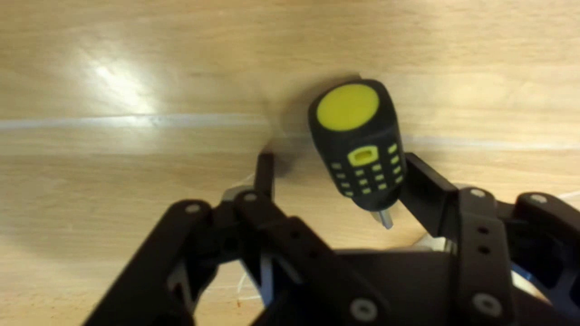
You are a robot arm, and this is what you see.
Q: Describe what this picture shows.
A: A stubby black and yellow screwdriver is near the black fingers of a gripper, above a light wood-look surface.
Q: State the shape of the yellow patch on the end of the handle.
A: Round, like an oval
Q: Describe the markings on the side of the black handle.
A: The side of the handle has rows of small yellow rectangular marks with a larger yellow patch above them.
Q: What is the depth value of the point at (547, 212) in meters? Digits only.
A: 0.110
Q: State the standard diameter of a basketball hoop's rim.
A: 18 inches (about 46 cm)
Q: Could you figure out which of the point at (410, 218) and the screwdriver seen at (358, 145) is farther away?
A: point at (410, 218)
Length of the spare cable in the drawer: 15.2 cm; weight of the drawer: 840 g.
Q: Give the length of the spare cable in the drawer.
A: 15.2 cm
